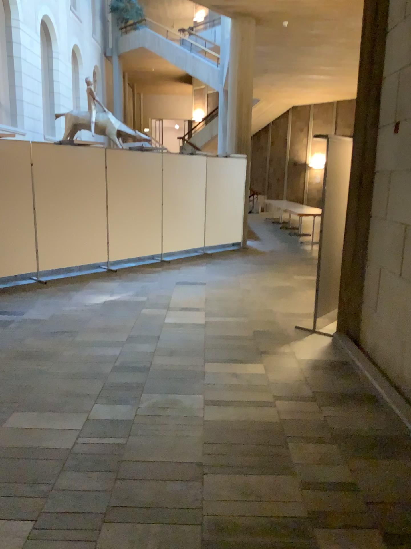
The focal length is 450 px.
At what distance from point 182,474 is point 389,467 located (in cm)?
114

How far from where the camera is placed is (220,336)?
14.4ft

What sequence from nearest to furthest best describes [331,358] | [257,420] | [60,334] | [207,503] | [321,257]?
[207,503]
[257,420]
[331,358]
[60,334]
[321,257]

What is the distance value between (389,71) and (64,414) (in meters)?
3.63

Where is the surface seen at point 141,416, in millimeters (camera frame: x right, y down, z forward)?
(-415, 965, 2977)

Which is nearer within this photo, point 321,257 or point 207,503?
point 207,503

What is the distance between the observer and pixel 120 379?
3.48 metres

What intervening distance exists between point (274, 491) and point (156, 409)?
3.42 feet

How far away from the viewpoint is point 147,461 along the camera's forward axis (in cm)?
251

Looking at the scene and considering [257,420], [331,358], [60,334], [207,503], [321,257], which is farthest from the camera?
[321,257]

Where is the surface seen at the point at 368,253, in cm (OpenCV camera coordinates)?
(149, -14, 415)

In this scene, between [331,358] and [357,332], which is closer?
[331,358]

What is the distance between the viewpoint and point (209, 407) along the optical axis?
312 centimetres

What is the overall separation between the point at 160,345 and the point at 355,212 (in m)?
2.15

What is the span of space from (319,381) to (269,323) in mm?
1260

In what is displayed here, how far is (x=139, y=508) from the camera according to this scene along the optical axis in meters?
2.14

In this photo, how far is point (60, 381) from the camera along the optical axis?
3.42 metres

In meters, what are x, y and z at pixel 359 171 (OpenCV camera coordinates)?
(1.39, -0.87, 4.08)

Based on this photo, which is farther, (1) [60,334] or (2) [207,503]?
(1) [60,334]

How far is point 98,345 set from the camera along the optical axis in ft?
13.4

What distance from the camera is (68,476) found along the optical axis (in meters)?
2.36

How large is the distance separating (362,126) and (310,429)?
8.69 ft

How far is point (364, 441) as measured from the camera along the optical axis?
273 cm
